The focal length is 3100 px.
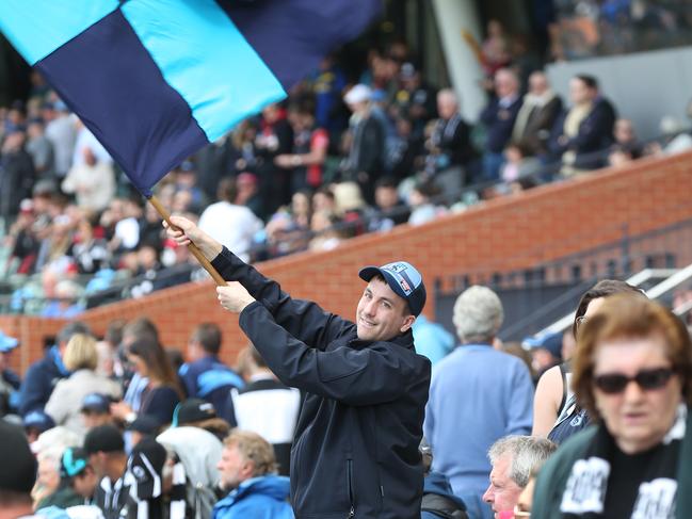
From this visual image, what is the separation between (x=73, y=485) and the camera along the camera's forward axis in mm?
17109

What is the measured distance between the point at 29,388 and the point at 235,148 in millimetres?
18352

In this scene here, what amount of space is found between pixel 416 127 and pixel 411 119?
0.15m

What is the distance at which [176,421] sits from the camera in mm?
17797

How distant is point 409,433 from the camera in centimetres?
1197

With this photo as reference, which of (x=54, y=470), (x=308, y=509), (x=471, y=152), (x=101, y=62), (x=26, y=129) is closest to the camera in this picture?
(x=308, y=509)

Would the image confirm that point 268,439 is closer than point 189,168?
Yes

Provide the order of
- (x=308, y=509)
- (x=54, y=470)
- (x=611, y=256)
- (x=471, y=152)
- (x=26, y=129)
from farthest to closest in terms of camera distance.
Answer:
(x=26, y=129) → (x=471, y=152) → (x=611, y=256) → (x=54, y=470) → (x=308, y=509)

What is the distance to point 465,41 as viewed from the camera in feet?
149

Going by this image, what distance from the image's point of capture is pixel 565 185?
112 ft

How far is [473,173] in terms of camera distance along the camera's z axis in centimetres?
3875

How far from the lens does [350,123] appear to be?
42625mm

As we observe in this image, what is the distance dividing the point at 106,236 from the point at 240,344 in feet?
16.5

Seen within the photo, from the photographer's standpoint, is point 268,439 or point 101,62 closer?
point 101,62

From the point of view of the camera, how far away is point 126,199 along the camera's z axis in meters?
39.2

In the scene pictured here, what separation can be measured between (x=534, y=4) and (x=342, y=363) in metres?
38.7

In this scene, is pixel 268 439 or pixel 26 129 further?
pixel 26 129

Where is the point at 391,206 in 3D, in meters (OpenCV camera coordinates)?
(0.53, -0.62, 36.09)

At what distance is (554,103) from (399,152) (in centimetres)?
324

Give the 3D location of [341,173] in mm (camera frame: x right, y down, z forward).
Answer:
(-54, -1094, 39312)

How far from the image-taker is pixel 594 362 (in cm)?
787

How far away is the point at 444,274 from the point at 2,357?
33.6 ft

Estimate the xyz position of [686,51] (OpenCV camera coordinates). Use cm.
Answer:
(437, -267, 3984)
